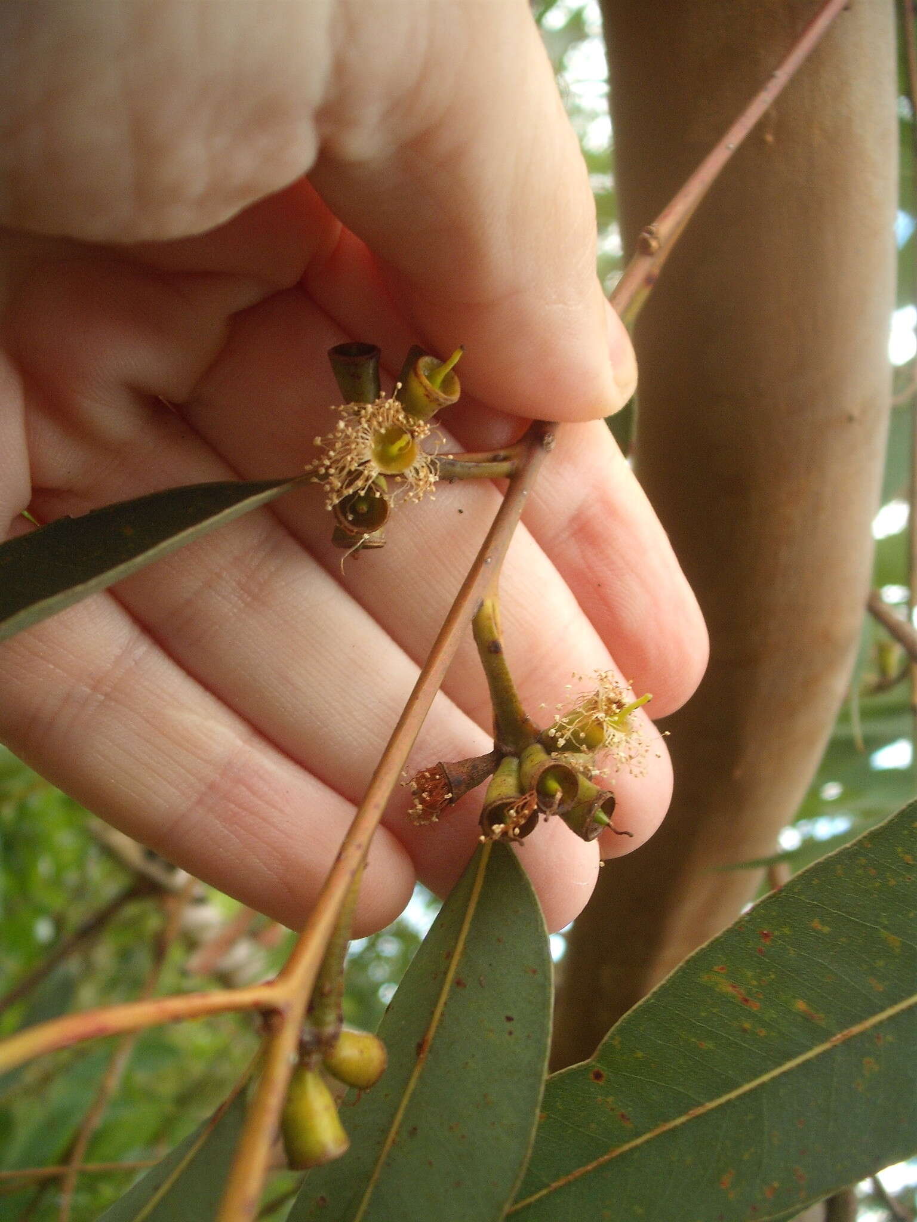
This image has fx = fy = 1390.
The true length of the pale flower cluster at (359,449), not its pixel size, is 1.5 cm.
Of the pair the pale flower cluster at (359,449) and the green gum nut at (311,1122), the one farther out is the pale flower cluster.
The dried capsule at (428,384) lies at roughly 16.7 cm from the camera.
